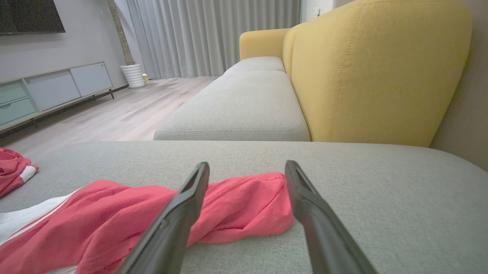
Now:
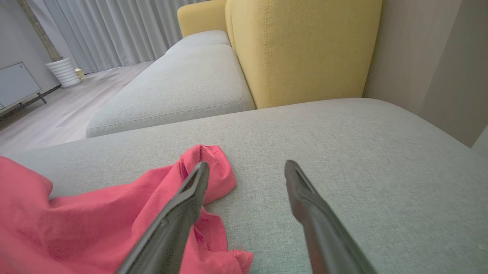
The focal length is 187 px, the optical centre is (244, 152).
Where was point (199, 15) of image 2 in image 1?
[259, 41]
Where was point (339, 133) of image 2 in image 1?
[415, 185]
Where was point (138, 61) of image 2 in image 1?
[195, 74]
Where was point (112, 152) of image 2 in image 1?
[187, 159]
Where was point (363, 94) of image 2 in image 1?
[430, 145]
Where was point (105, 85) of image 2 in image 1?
[164, 91]
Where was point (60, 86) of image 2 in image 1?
[127, 86]
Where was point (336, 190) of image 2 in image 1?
[417, 246]
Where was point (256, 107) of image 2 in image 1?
[312, 138]
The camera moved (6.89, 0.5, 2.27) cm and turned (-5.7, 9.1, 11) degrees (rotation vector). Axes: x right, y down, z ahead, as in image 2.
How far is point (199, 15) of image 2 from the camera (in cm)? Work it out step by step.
Same point in image 1: (259, 41)
Lens distortion: small
With the camera's turn undone = (259, 41) rotated by (5.7, -9.1, -11) degrees = (204, 15)
Shift in x = 204 - 199 = 5 px, too small to triangulate
Depth ~ 234.0 cm
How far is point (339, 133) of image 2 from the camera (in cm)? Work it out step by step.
Same point in image 1: (415, 185)
Lens distortion: too large to triangulate
Depth ~ 30.8 cm
